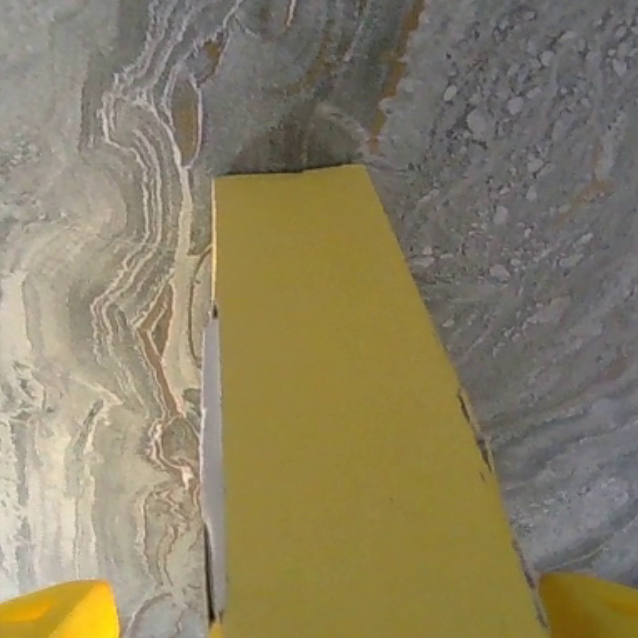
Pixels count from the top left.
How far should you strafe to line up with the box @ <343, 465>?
right: 0.1 inches
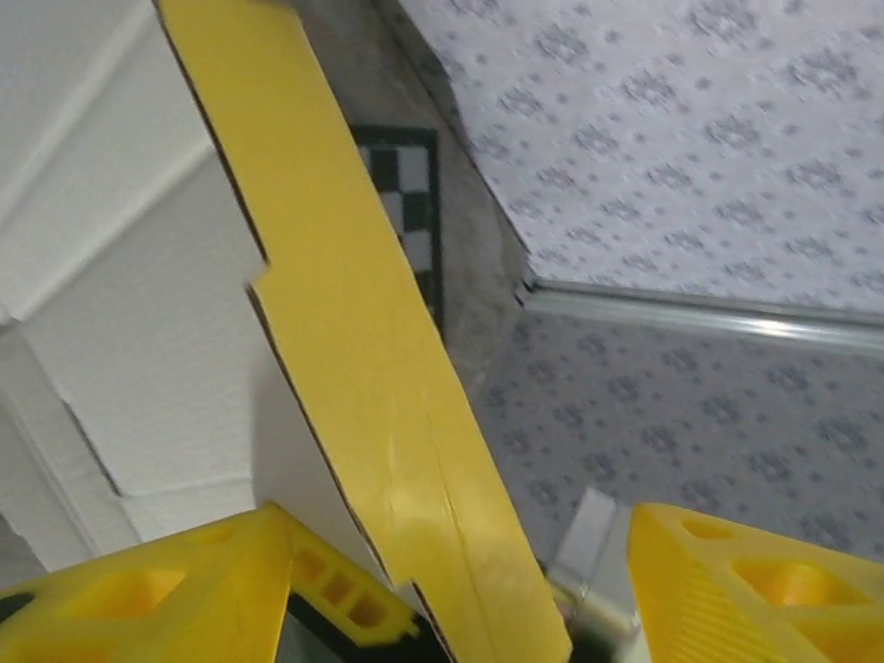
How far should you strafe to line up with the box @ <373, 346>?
left: 0.5 inches
